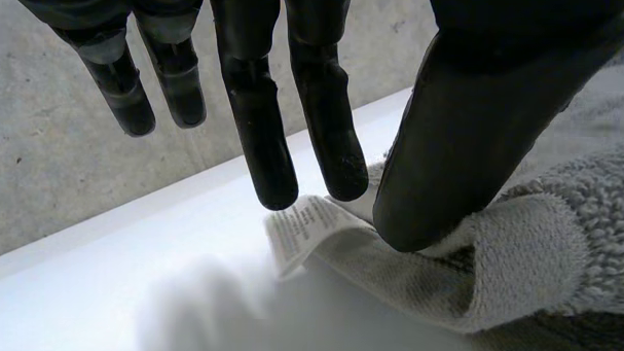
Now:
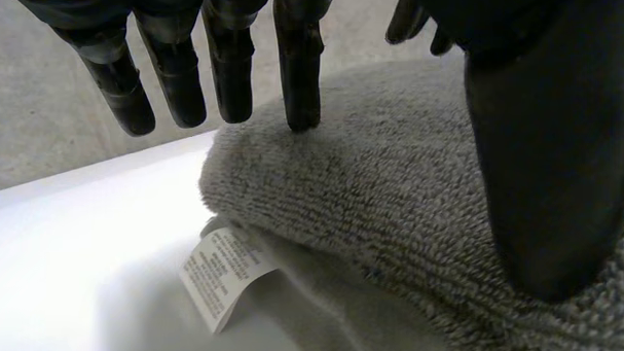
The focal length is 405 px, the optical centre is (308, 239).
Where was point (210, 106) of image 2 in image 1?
[288, 107]
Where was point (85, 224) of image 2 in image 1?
[213, 238]
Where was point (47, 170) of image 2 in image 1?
[142, 189]
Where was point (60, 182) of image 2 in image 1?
[162, 199]
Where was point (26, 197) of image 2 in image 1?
[136, 217]
